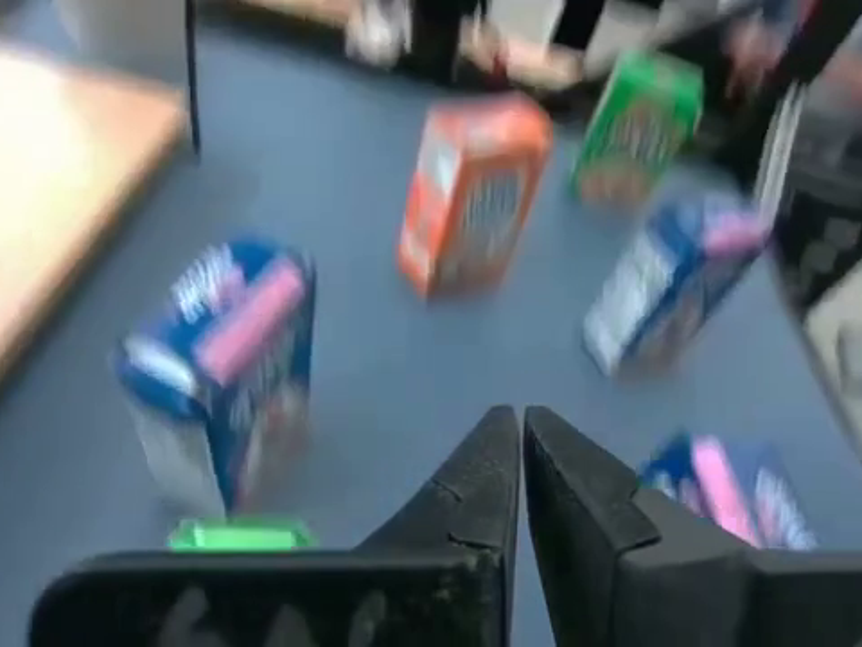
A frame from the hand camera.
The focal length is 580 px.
Prompt: To drag the blue box located at (x=214, y=362) toward the centre of the photo, which way should it be pulled, right or left?
Response: Right

Prompt: Which side edge of the image, right or left, would the green cereal box located at (x=649, y=110) reach if pushed sideways along the longest route out?
Response: Left

